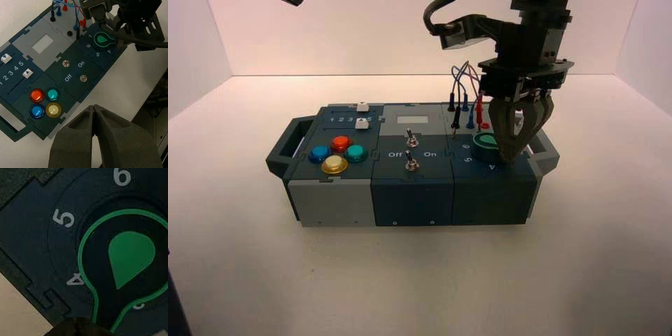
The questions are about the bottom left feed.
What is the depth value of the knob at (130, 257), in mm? 128 millimeters
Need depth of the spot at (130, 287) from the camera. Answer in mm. 131 millimeters
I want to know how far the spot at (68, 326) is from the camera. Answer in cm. 11.5 centimeters
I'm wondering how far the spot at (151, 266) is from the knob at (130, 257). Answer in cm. 1.0 centimeters
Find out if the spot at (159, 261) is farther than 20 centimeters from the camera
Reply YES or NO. NO
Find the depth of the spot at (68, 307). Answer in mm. 160 millimeters
